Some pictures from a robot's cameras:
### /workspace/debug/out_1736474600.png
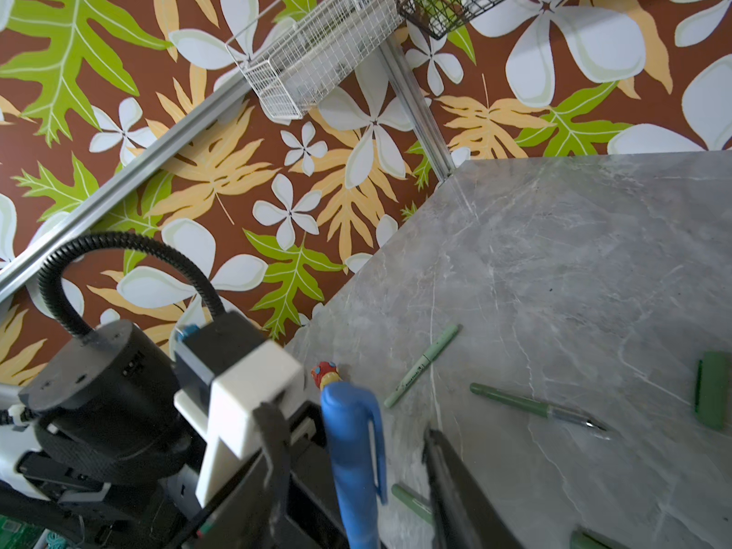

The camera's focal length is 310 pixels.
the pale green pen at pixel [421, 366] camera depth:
416 mm
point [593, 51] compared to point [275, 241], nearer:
point [593, 51]
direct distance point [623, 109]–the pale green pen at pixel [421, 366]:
428 mm
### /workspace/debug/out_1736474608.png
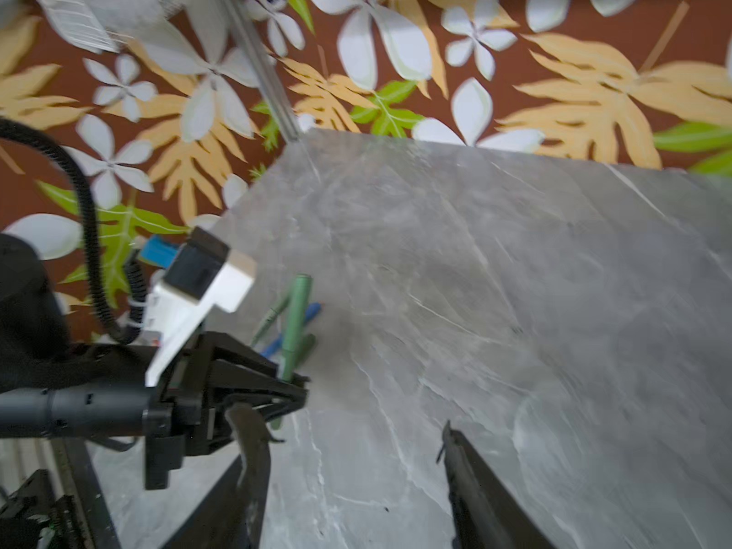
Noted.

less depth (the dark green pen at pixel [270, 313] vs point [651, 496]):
point [651, 496]
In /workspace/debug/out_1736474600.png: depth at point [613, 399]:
284 mm
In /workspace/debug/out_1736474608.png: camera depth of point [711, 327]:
296 mm
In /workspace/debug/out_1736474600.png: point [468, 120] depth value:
653 mm
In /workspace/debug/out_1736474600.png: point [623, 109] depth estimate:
434 mm
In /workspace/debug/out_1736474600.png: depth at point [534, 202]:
508 mm
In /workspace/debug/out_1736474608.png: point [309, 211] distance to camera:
579 mm
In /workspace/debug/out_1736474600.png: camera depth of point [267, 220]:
639 mm
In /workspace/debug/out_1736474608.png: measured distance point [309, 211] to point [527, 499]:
490 mm
